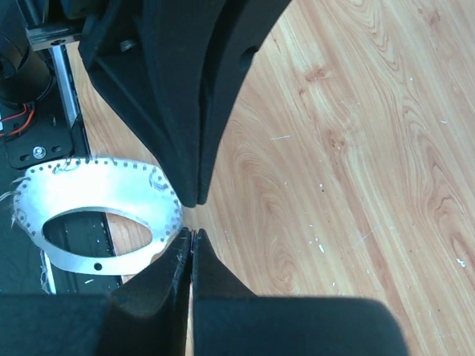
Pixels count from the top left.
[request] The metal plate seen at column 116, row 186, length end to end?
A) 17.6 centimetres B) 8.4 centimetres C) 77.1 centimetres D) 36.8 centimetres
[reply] A
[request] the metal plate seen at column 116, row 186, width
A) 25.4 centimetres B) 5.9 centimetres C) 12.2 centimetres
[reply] C
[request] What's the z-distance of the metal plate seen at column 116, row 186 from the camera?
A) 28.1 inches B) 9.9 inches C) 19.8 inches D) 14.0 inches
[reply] D
